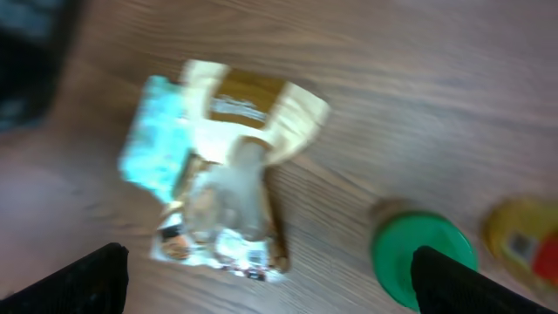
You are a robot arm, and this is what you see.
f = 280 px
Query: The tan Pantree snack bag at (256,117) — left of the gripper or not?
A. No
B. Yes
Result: B
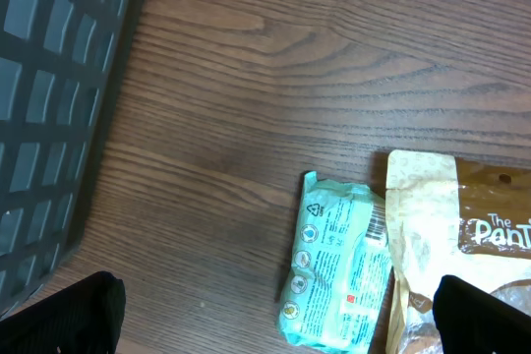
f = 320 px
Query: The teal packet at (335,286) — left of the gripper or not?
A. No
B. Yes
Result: A
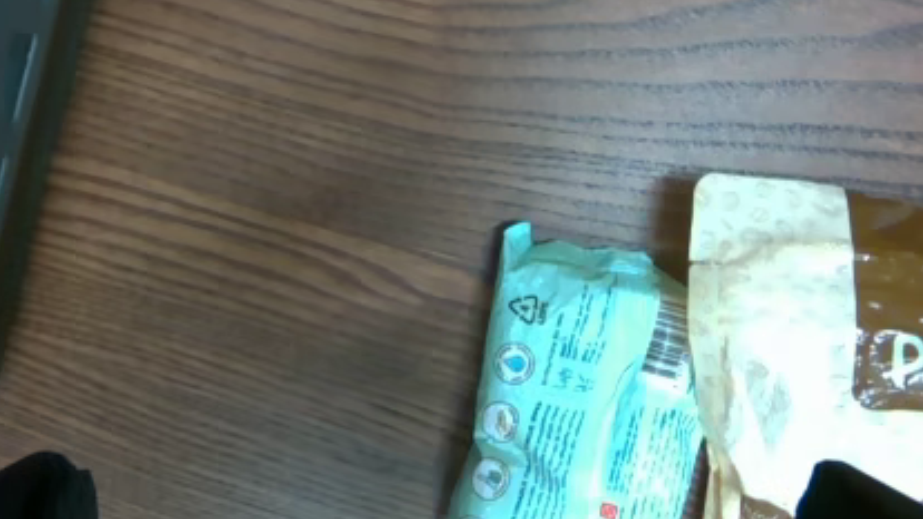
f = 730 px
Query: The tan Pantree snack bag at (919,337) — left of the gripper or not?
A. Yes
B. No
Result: B
